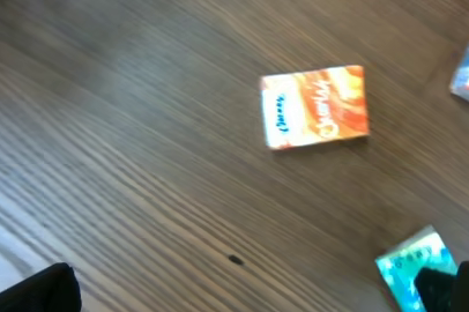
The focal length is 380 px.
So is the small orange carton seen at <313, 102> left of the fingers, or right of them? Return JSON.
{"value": "right"}
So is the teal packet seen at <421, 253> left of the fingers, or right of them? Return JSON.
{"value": "right"}
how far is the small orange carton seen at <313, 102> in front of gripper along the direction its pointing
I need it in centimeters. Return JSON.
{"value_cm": 18.0}
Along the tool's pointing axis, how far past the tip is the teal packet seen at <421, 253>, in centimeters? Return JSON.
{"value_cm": 14.6}
